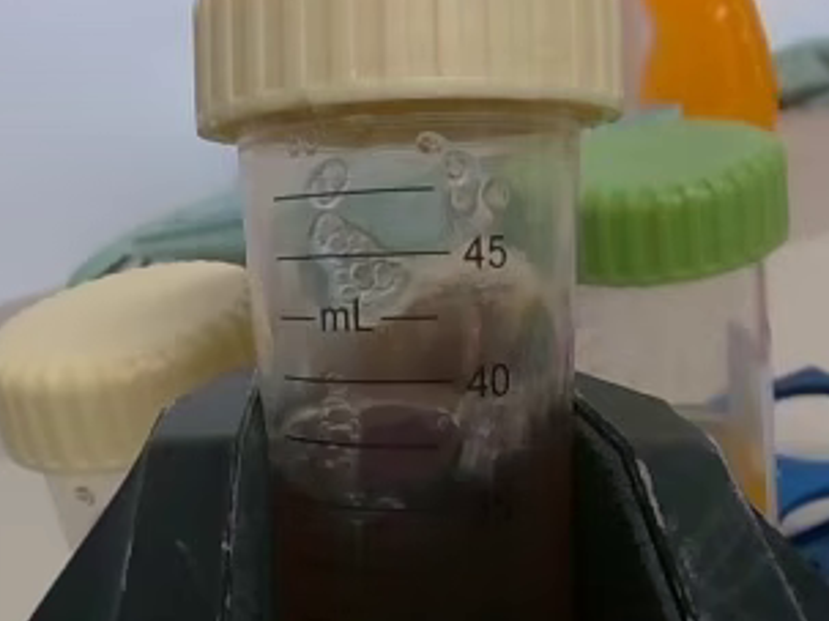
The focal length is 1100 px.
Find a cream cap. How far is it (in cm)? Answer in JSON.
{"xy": [400, 17], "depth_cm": 7.3}
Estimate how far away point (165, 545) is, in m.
0.070
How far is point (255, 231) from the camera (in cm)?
8.7
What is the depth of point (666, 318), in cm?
14.7
